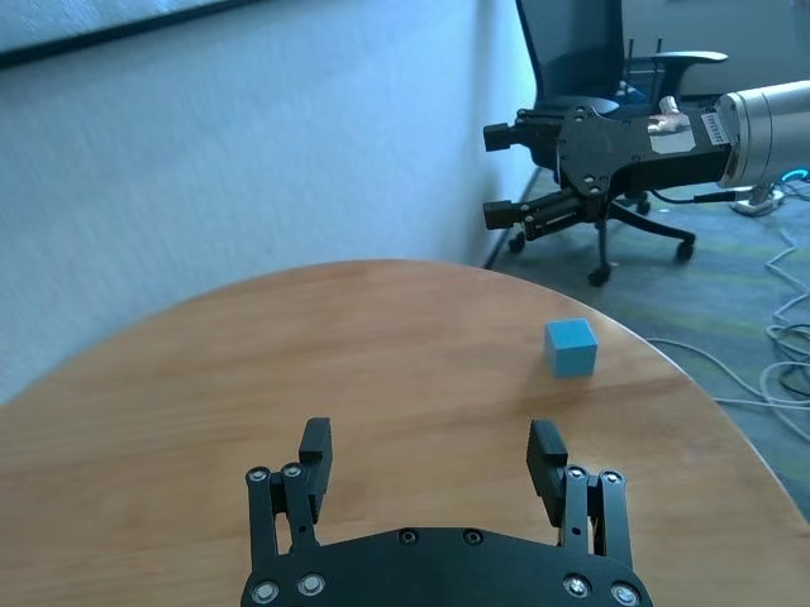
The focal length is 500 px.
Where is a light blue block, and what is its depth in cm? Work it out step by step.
Position in the image: (570, 348)
Edges: (570, 319), (570, 376)
Size in pixels = 376 - 319 = 57 px
Real size ≈ 4.2 cm
Depth = focal length × real size / size in pixels = 500 × 4.2 / 57 = 36.8 cm
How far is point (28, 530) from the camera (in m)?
0.325
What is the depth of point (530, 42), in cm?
139.4
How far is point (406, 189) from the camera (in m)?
1.125
